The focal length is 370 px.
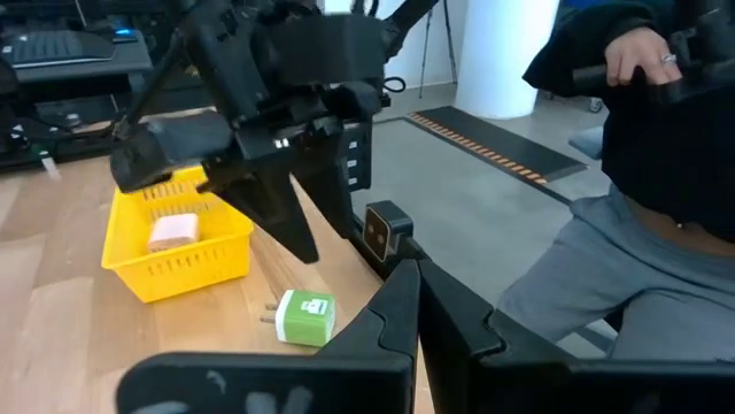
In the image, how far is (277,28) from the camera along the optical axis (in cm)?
20.3

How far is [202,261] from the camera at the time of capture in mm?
314

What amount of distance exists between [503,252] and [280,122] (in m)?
1.69

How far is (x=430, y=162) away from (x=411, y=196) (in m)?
0.49

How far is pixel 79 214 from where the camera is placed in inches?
17.27

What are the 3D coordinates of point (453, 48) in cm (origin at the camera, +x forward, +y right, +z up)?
(389.6, 86.3, 170.0)

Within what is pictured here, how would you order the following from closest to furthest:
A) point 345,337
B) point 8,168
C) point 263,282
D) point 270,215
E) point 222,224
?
point 345,337, point 270,215, point 263,282, point 222,224, point 8,168

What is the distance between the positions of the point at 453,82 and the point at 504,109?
2.845 ft

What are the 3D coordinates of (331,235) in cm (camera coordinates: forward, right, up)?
(41.1, -4.4, -2.7)

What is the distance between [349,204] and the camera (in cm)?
26.9

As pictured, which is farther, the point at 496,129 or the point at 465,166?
the point at 496,129

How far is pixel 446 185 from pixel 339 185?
2096 millimetres

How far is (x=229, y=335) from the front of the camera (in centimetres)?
29.5

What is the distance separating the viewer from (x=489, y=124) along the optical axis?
3.25 meters

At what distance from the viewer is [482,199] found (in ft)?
7.09

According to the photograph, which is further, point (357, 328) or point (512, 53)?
point (512, 53)

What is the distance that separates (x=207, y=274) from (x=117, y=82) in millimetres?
745

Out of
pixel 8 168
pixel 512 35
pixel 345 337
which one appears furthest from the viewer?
pixel 512 35

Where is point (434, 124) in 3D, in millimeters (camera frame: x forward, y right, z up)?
(3239, 554, 747)

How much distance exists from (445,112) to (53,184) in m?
3.36

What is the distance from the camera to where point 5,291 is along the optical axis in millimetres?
331

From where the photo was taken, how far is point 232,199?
224 millimetres

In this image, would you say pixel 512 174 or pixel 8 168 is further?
pixel 512 174
